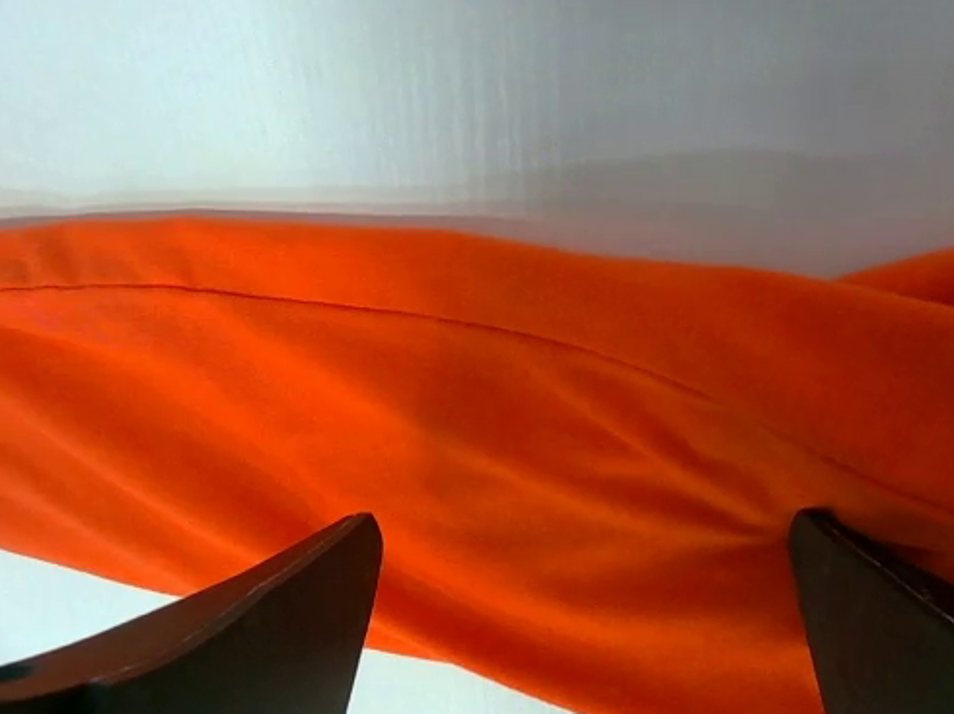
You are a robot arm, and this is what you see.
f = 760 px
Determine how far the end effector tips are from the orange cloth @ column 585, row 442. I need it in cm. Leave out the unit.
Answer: 1.8
